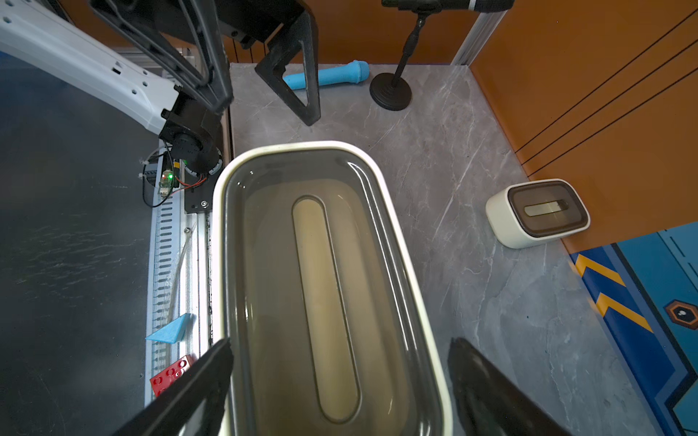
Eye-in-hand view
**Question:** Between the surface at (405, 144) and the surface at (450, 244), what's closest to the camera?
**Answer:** The surface at (450, 244)

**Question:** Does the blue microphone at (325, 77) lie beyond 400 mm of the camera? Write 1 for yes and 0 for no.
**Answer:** 1

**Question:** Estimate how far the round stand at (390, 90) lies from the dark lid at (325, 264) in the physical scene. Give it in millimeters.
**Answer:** 608 mm

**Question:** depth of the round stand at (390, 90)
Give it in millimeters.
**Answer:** 643 mm

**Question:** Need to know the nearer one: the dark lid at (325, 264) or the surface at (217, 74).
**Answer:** The surface at (217, 74)

